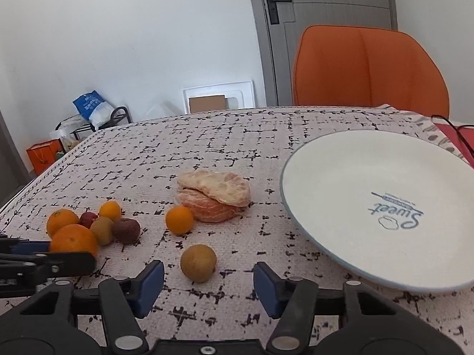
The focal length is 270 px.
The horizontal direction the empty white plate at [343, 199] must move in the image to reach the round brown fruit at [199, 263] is left.
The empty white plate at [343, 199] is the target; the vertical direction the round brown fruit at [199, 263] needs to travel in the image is up.
